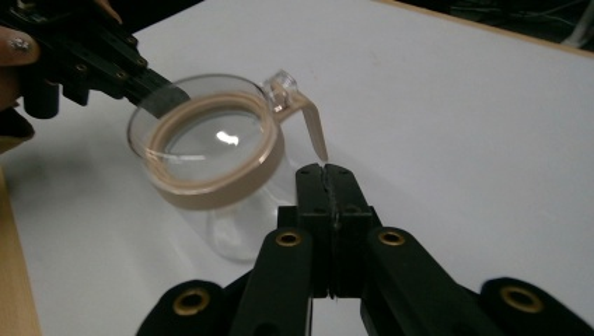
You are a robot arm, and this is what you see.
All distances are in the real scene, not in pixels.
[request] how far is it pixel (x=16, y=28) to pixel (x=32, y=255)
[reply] 17.0 cm
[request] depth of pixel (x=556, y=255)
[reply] 19.0 cm
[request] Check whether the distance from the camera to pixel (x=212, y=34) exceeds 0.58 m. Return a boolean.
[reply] False
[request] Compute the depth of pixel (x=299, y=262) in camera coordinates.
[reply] 6.3 cm
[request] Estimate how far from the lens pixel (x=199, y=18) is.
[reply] 48.1 cm
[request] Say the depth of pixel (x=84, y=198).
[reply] 27.5 cm
